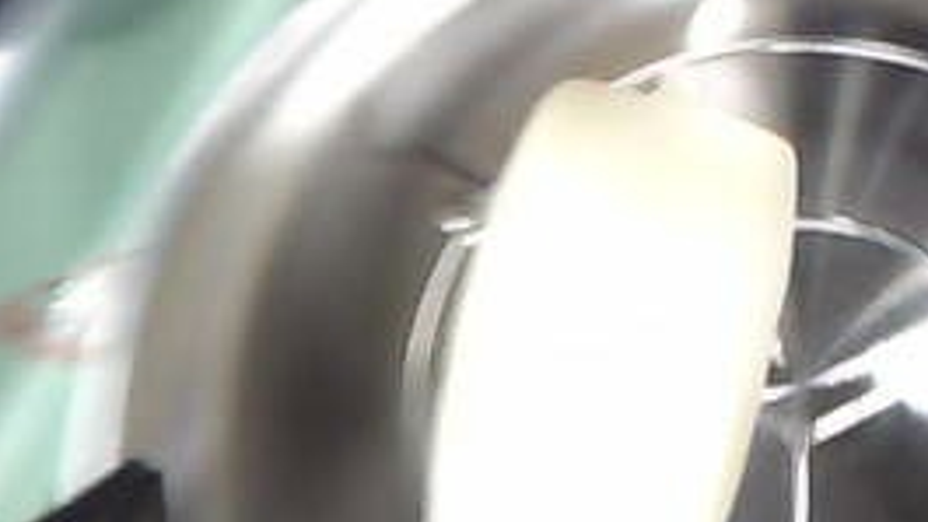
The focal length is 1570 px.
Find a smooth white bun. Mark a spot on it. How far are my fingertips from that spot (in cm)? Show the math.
Where the fingertips would meet: pixel (593, 510), depth ≈ 12.3 cm
Smooth white bun: pixel (607, 352), depth ≈ 17.6 cm
Forward = object depth - fingertip depth = 17.6 - 12.3 = 5.3 cm
Right of the fingertips ≈ 0.2 cm
Down from the fingertips ≈ -0.5 cm
Distance = √(forward² + right² + down²) = √(5.3² + 0.2² + (-0.5)²) = 5.3 cm
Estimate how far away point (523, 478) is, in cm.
18.5
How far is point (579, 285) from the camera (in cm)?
17.6
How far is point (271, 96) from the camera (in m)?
0.16
